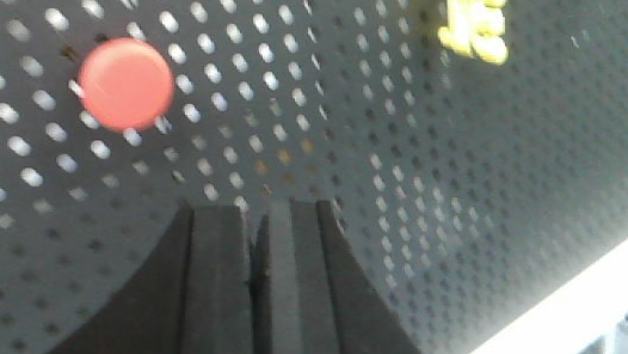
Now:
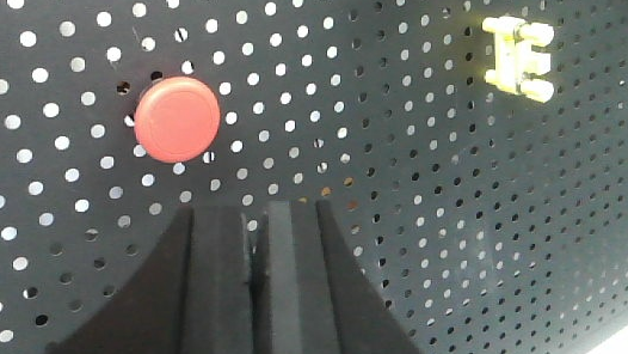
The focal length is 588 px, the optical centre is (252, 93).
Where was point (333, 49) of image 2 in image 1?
[286, 11]
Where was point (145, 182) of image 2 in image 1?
[96, 151]
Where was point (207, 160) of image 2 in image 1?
[160, 128]
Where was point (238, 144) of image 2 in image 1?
[192, 110]
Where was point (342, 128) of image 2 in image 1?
[298, 92]
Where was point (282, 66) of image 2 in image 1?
[234, 28]
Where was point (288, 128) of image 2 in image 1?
[243, 93]
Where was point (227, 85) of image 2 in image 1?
[177, 48]
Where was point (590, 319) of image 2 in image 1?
[544, 269]
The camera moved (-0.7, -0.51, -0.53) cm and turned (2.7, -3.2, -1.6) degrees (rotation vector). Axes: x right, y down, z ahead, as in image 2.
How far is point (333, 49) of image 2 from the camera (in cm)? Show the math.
Match in image 1: (286, 11)
Lens distortion: small
With the camera's turn undone = (286, 11) rotated by (-2.7, 3.2, 1.6) degrees = (321, 40)
Parallax in x = 321 - 333 = -12 px
Pixels from centre = 321 - 252 = 69 px
Depth = (focal length × move right - pixels from centre × move ahead) / parallax = (588 × (-0.7) - 69 × (-0.53)) / (-12) = (-411.6 - (-36.57)) / (-12) = -375.03 / (-12) = 31.3 cm
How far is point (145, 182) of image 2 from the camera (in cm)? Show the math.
Match in image 1: (96, 151)
Lens distortion: small
With the camera's turn undone = (96, 151) rotated by (-2.7, 3.2, 1.6) degrees = (128, 174)
Parallax in x = 128 - 145 = -17 px
Pixels from centre = 128 - 252 = -124 px
Depth = (focal length × move right - pixels from centre × move ahead) / parallax = (588 × (-0.7) - (-124) × (-0.53)) / (-17) = (-411.6 - 65.72) / (-17) = -477.32 / (-17) = 28.1 cm
